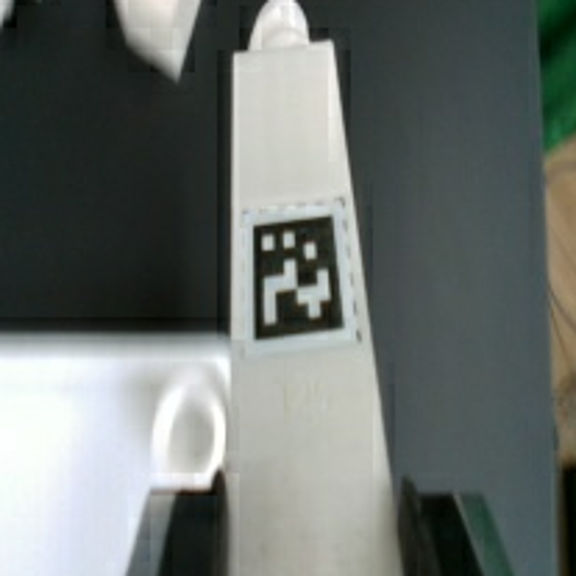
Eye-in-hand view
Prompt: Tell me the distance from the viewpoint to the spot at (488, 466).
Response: It's about 224 mm away.

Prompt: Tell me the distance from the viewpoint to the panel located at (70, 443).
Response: It's about 210 mm away.

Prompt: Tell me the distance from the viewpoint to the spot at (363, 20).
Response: It's about 246 mm away.

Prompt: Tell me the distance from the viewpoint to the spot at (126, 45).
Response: It's about 234 mm away.

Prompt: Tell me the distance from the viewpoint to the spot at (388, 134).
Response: It's about 239 mm away.

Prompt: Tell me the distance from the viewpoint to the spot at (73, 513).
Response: It's about 206 mm away.

